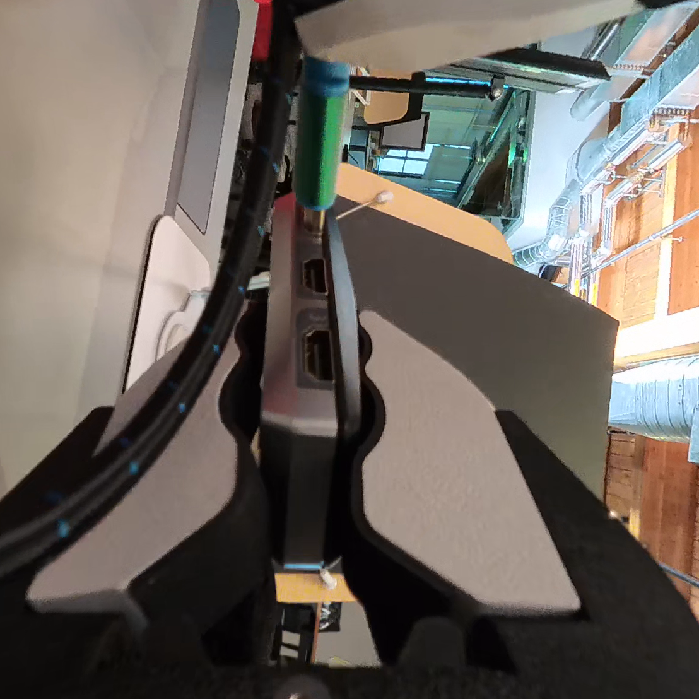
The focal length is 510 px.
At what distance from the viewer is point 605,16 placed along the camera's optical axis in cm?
8.7

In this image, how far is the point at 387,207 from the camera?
0.43m

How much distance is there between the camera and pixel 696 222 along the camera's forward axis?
4163mm

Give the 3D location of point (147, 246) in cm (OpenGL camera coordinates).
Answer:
(-16.3, 8.0, -39.2)

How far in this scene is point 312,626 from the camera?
3948 millimetres

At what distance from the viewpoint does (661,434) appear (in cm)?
308.8

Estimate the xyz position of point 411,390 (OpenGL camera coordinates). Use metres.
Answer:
(0.011, -0.008, -0.099)

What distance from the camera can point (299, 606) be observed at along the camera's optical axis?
4.24 metres

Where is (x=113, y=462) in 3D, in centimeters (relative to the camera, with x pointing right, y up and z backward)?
(-3.5, -1.7, -7.1)

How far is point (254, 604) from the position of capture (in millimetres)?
103

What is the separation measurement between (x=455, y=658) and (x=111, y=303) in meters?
0.35

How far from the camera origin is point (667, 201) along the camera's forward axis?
4.30 m

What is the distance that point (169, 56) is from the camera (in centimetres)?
39.0
